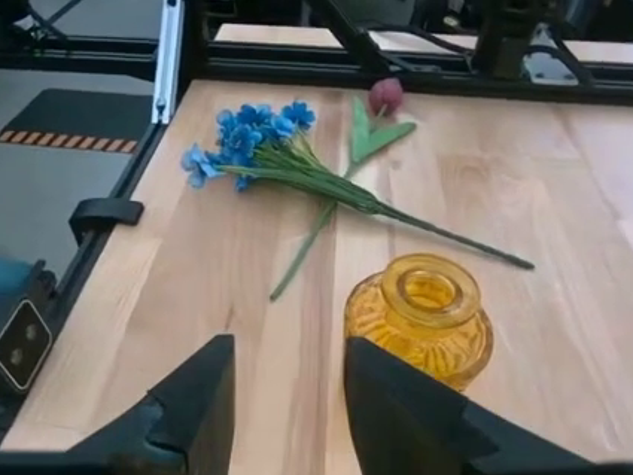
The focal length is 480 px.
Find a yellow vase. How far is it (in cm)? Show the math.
Location: (414, 311)
Opposite edges: (364, 281), (492, 344)
Size in pixels = √((492 − 364)² + (344 − 281)²) = 143 px
Real size ≈ 6.7 cm
Depth = focal length × real size ÷ size in pixels = 480 × 6.7 ÷ 143 = 22.5 cm
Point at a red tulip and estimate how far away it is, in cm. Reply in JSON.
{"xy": [385, 100], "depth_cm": 51.3}
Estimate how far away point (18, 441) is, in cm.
27.7
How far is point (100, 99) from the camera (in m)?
2.273
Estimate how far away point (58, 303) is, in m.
0.350
